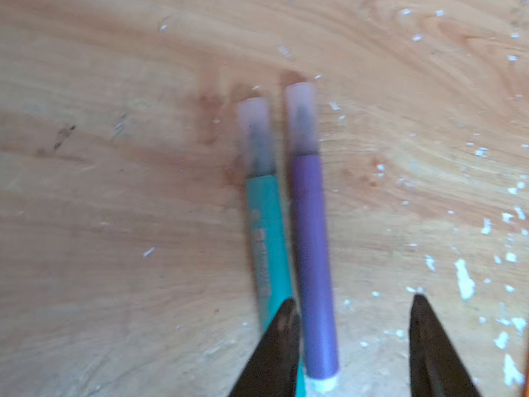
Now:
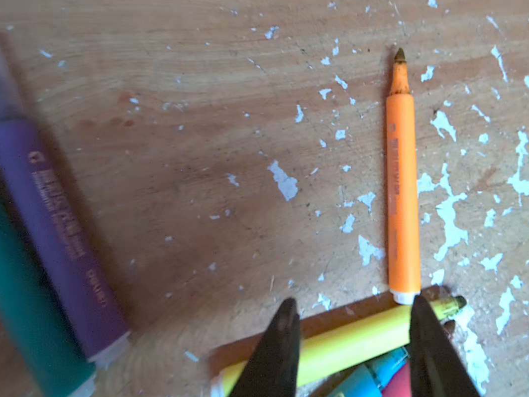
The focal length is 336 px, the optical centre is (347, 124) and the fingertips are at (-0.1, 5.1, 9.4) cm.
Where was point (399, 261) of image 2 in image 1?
out of view
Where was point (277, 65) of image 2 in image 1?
[479, 179]
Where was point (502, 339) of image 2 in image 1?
out of view
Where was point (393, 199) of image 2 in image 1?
out of view
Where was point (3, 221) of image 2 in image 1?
[287, 233]
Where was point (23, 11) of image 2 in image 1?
[328, 68]
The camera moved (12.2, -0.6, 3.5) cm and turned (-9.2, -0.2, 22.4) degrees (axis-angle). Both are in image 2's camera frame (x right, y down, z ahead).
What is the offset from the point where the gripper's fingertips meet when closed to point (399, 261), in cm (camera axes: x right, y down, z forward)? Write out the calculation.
In image 1: out of view, so can't triangulate
Depth ≈ 16.6 cm
Right of the camera ≈ 2.6 cm
Down from the camera ≈ 6.3 cm
Offset = (right, down, depth) − fingertips = (2.6, 6.3, 16.6) − (-0.1, 5.1, 9.4) = (2.7, 1.2, 7.2) cm
Between the fingers? no
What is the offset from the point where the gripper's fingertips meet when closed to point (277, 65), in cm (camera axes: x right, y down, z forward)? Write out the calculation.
In image 1: (479, 179)
Lens distortion: small
Corrected for the turn = (479, 179) rotated by (9.2, 0.2, -22.4) degrees = (481, 71)
Shift in x = 481 − 277 = 204 px
Pixels from centre = 481 − 347 = 134 px
Depth = (focal length × move right − pixels from centre × move ahead) ÷ shift = (336 × 12.2 − 134 × 3.5) ÷ 204 = (4099.2 − 469) ÷ 204 = 3630.2 ÷ 204 = 17.8 cm
Right of the camera ≈ -3.7 cm
Down from the camera ≈ -2.9 cm
Offset = (right, down, depth) − fingertips = (-3.7, -2.9, 17.8) − (-0.1, 5.1, 9.4) = (-3.6, -8.0, 8.4) cm
Between the fingers? no
